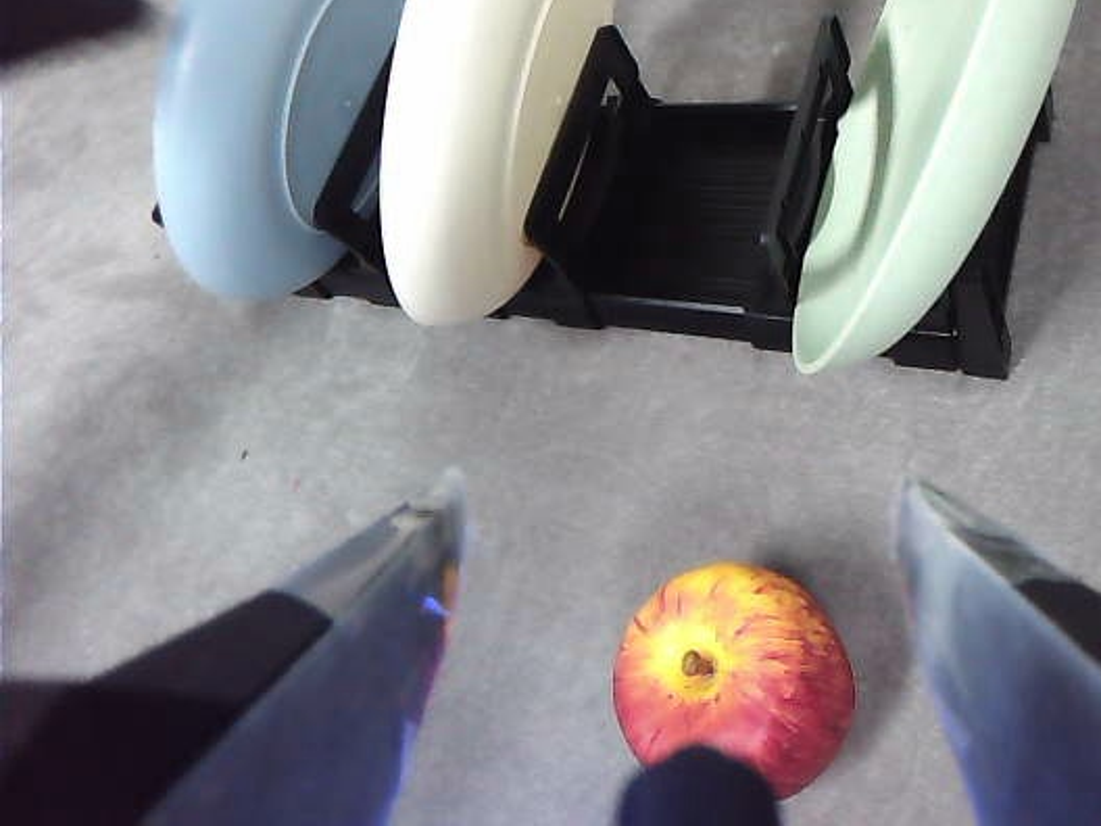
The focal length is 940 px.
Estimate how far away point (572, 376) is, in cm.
41.6
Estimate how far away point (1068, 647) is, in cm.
8.7
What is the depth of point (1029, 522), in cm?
32.0
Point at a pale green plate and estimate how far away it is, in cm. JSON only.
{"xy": [970, 34], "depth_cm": 21.5}
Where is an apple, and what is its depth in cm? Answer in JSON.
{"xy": [735, 668], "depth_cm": 27.1}
